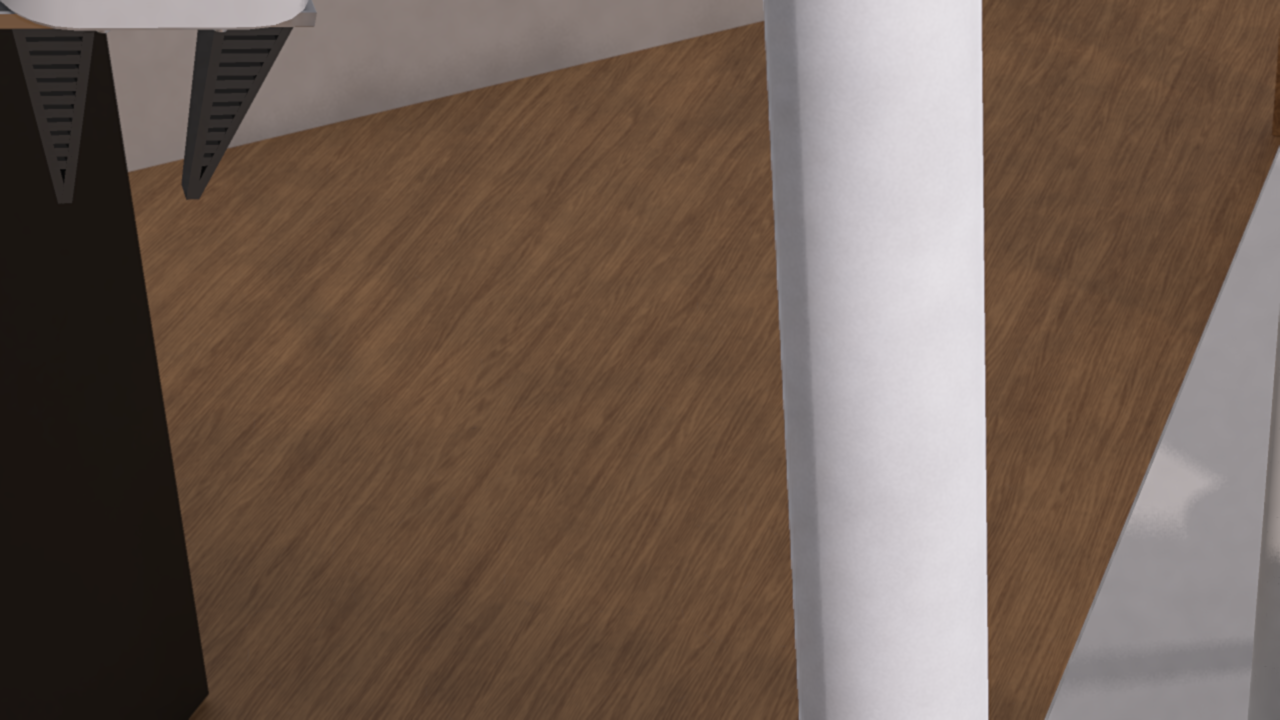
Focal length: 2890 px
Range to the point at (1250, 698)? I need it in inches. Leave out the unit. 46.3
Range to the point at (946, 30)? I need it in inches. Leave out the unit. 24.5
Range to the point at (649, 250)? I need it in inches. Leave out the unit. 136.9
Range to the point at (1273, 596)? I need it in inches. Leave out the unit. 44.9
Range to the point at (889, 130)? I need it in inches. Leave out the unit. 24.7
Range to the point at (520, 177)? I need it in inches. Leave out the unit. 144.0
